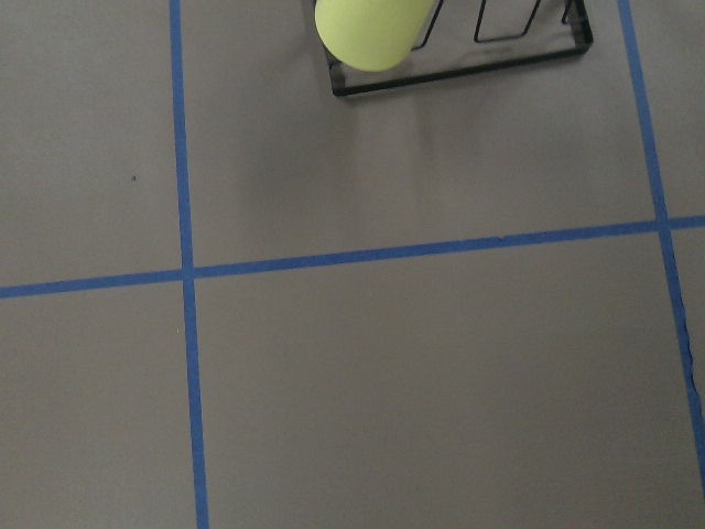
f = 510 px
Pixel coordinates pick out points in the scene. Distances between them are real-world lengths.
A straight line from point [669, 457] to point [88, 66] would be 60.3 cm long.
A straight line from point [7, 226] to point [123, 461] would be 23.3 cm long.
A straight line from point [534, 95] to point [597, 503] would be 34.1 cm long.
In camera coordinates, point [88, 66] has a depth of 47.0 cm.
The image puts point [123, 461] at a depth of 42.9 cm.
